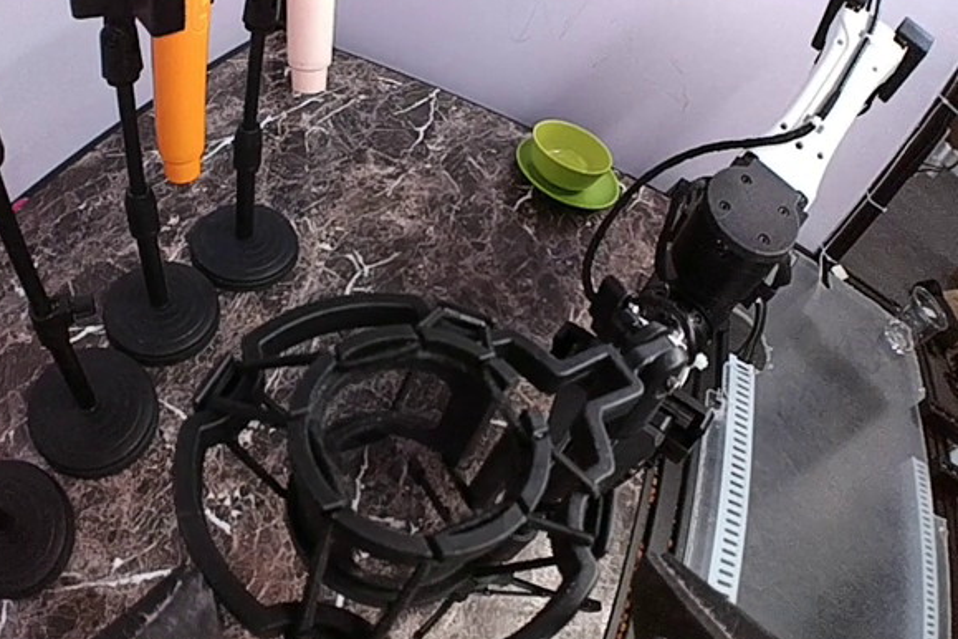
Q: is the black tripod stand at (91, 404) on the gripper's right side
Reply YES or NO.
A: NO.
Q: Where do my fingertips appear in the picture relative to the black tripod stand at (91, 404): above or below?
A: Below.
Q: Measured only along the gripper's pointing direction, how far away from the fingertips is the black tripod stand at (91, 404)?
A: 25.6 cm.
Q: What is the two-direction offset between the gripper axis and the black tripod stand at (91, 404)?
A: 25.5 cm to the left and 14.8 cm down.
